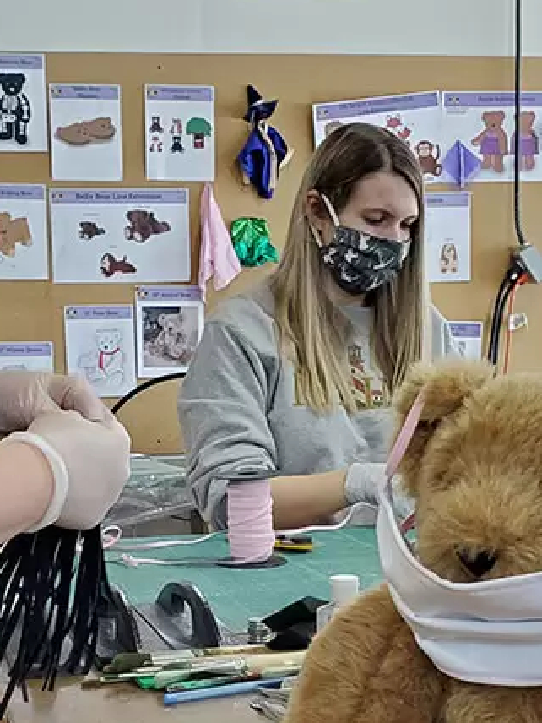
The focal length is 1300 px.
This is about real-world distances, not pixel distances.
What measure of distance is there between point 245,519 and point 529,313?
2000mm

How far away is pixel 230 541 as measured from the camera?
69.6 inches

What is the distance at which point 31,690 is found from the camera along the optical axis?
1.11 m

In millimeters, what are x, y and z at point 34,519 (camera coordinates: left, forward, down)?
(150, 815, 100)

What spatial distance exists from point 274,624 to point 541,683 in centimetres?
67

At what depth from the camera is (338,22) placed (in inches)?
135

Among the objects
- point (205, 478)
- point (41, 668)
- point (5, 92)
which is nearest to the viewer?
point (41, 668)

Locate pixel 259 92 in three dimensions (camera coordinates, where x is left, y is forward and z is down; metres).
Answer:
(0.04, 3.37, -0.66)

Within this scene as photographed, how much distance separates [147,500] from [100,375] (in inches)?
41.5

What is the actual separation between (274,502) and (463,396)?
4.22ft

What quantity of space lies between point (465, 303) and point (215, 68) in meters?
0.87

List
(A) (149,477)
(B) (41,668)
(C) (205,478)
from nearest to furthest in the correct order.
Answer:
(B) (41,668) → (C) (205,478) → (A) (149,477)

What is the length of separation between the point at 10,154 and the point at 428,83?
1068 mm

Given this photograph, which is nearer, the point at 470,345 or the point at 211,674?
the point at 211,674

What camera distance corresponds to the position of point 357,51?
11.2 ft

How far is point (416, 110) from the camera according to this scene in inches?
136

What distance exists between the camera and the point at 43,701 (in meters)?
1.08

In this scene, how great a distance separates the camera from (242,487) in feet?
5.93

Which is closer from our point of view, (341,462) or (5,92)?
(341,462)

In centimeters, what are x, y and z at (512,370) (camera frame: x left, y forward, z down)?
(-13, 74, 1)

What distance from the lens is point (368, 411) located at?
2.27 metres

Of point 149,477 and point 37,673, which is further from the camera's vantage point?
point 149,477

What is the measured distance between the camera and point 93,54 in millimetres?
3264
